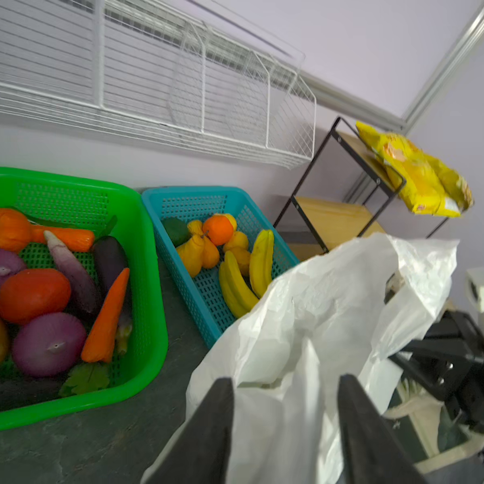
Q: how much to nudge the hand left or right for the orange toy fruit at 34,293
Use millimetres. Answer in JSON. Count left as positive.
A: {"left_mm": 322}
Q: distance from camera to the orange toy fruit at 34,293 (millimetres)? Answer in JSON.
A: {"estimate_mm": 360}
